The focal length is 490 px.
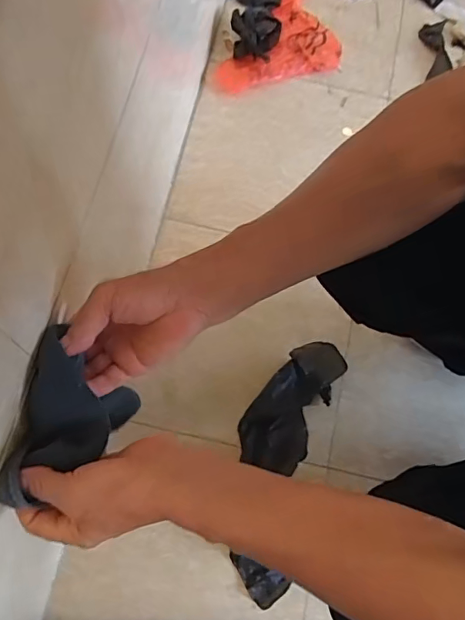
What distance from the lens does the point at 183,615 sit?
539 mm

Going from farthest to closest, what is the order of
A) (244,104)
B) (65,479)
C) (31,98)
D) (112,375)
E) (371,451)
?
(244,104) > (371,451) > (112,375) > (65,479) > (31,98)

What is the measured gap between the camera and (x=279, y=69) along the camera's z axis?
81.0cm

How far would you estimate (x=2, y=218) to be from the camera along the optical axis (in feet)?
0.908

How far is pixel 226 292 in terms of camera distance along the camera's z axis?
0.374m

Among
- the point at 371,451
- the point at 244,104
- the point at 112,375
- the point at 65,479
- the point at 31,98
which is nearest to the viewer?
the point at 31,98

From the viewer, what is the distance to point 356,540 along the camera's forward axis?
276 mm

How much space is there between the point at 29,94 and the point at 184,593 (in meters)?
0.534

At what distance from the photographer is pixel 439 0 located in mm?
872

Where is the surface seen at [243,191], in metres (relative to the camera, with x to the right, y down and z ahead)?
(0.016, -0.176, 0.755)

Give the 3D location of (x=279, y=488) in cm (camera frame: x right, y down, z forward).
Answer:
(3.0, 11.5, 30.6)

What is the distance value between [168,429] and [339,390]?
0.758 feet

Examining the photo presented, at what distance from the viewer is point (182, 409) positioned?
62.8 cm

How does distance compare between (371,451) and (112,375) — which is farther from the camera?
(371,451)

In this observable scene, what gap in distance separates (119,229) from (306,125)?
1.093 feet

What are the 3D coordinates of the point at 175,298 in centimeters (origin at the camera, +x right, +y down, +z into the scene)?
(-4.3, -0.8, 36.9)

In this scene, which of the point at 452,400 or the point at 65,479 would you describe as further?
the point at 452,400

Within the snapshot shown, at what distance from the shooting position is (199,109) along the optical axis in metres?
0.791

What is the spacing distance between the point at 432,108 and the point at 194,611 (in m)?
0.554

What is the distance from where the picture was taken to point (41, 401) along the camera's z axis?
353mm

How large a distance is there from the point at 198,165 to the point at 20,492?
56.0cm

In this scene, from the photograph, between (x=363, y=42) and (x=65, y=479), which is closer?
(x=65, y=479)

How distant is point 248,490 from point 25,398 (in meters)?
0.176
